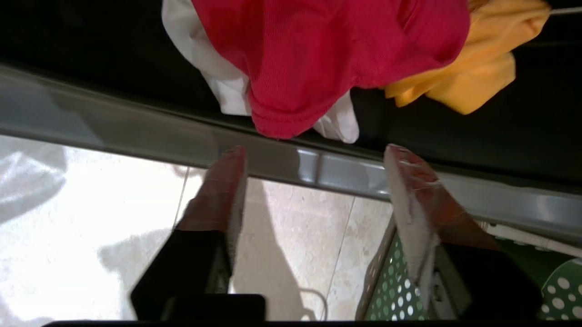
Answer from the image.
pixel (388,218) → pixel (390,220) length (cm) = 1.0
measured depth of pixel (390,220) (cm) = 66.5
pixel (388,218) distance from lens (cm) = 66.0
